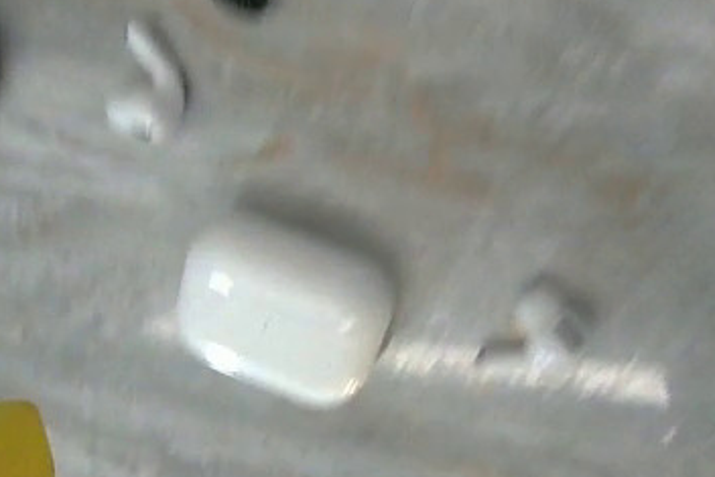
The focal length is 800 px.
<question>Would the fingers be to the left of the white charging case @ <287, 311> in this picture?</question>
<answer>nope</answer>
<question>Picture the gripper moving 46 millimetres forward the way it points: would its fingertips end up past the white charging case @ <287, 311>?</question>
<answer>nope</answer>
